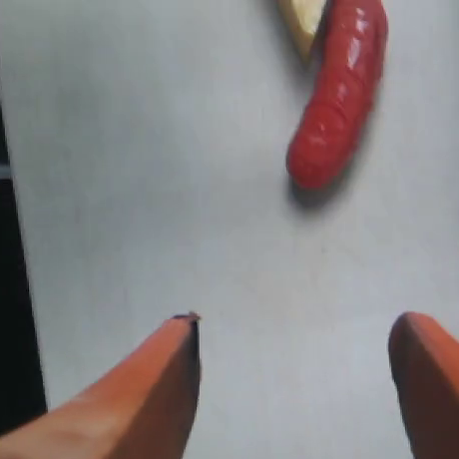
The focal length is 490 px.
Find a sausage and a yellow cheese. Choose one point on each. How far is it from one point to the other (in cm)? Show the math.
Sausage: pixel (340, 94), depth: about 20.7 cm
Yellow cheese: pixel (302, 19), depth: about 20.9 cm
Difference across the image: about 3.6 cm
Depth difference = 20.9 - 20.7 = 0.2 cm
Total distance = sqrt(difference across the image^2 + depth difference^2) = sqrt(3.6^2 + 0.2^2) = 3.6 cm
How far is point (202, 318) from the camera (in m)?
0.229
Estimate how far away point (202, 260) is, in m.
0.230
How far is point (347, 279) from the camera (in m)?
0.232
